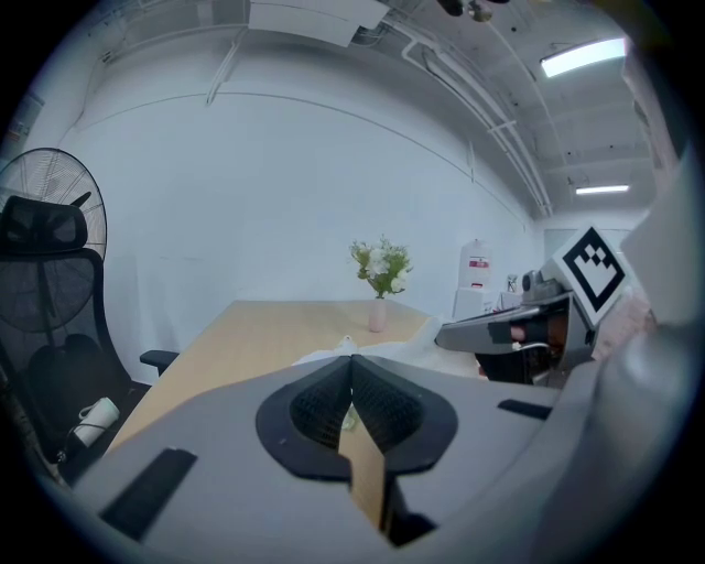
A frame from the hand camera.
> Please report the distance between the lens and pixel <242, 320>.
552 millimetres.
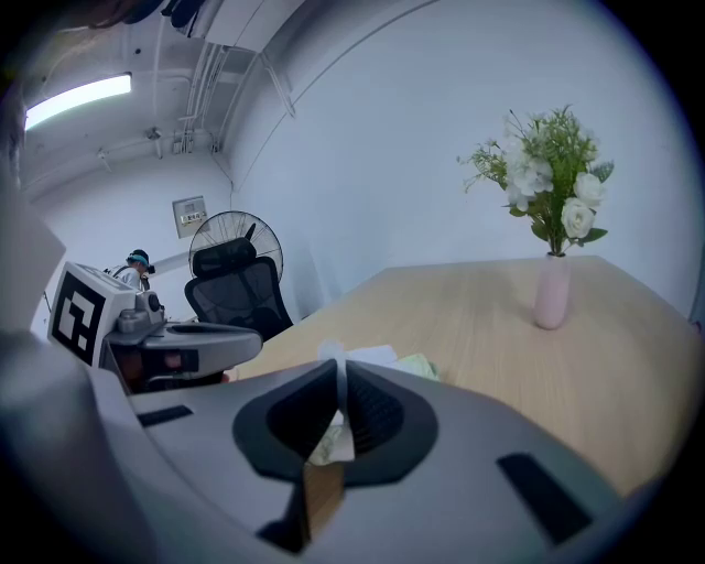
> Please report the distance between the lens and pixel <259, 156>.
1328 millimetres.
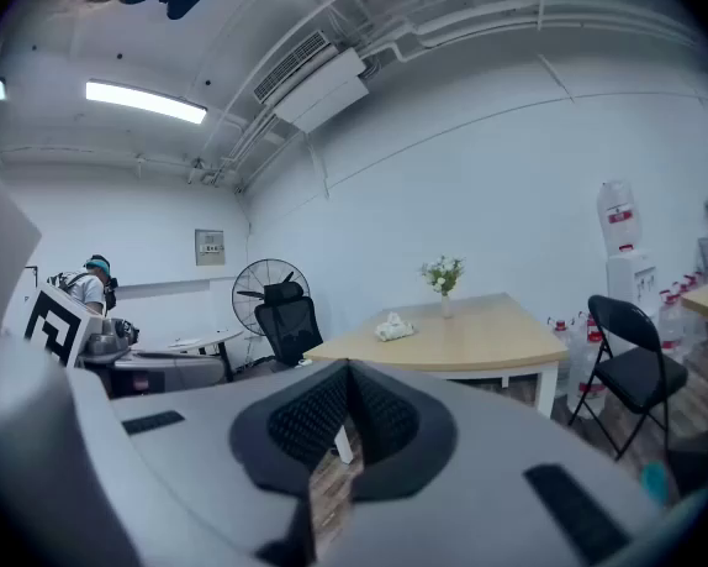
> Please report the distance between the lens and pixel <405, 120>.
1345 millimetres.
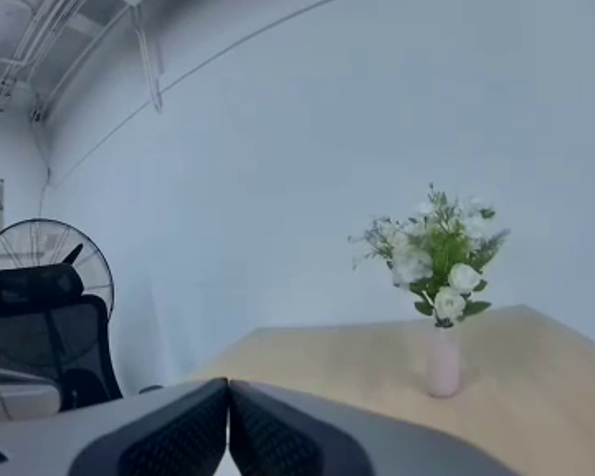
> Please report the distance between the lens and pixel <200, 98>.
1124 millimetres.
